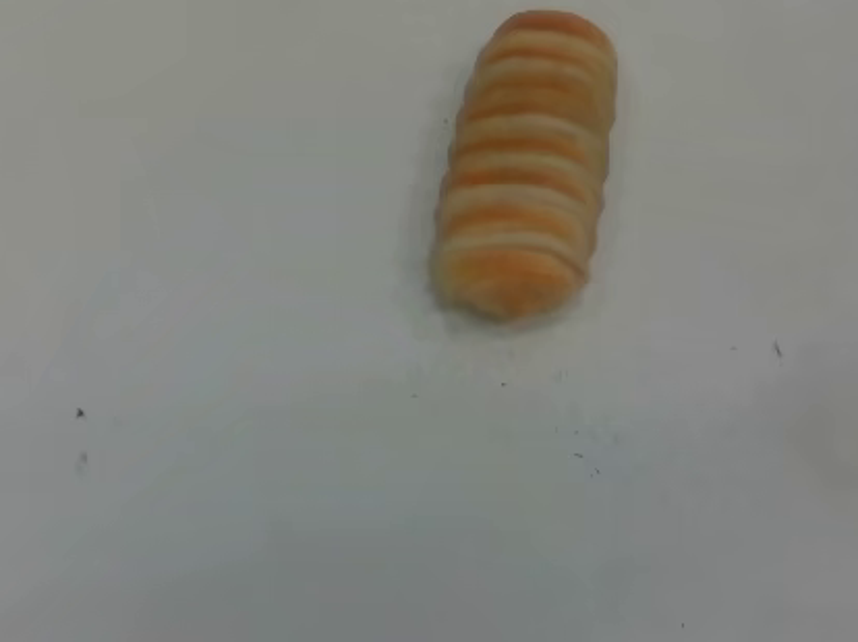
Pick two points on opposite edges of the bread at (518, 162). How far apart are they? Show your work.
Physical size: about 6.2 cm
Endpoints: (451, 150), (604, 179)
Size in the image = sqrt((604 - 451)^2 + (179 - 150)^2) = 156 px
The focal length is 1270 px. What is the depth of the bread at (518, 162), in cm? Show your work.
Distance from the camera = focal length * physical size / size in the image = 1270 * 6.2 / 156 = 50.5 cm
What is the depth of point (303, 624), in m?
0.451
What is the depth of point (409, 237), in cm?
52.8
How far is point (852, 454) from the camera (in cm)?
47.4
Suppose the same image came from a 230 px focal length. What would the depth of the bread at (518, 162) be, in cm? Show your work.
Distance from the camera = focal length * physical size / size in the image = 230 * 6.2 / 156 = 9.1 cm
